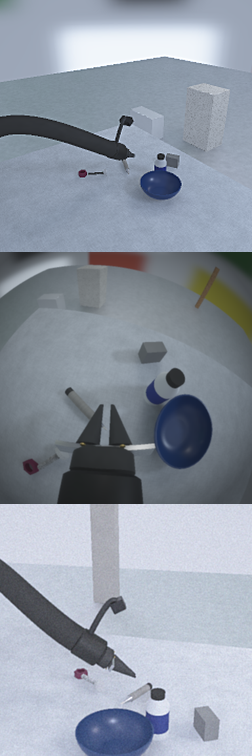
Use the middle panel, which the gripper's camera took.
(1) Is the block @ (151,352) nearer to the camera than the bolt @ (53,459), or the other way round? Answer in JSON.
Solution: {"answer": "bolt"}
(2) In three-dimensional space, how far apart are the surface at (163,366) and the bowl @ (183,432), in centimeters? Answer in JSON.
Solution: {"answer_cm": 17.5}
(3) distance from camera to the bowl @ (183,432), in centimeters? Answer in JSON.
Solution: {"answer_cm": 22.9}
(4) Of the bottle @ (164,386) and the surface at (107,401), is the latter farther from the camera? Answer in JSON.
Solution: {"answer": true}
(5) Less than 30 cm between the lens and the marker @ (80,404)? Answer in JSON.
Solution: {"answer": true}
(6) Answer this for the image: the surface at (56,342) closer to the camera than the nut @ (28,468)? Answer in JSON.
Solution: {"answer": false}
